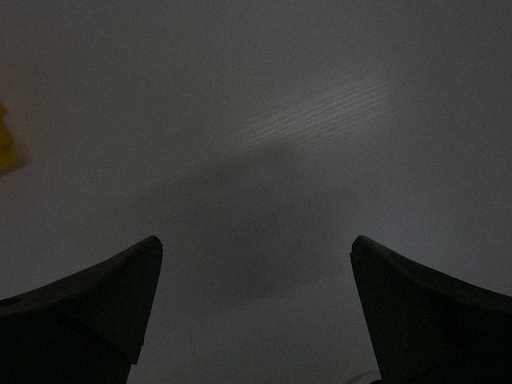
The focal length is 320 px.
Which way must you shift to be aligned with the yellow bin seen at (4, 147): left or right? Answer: Left.
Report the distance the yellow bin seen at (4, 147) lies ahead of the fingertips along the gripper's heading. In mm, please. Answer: 144mm.
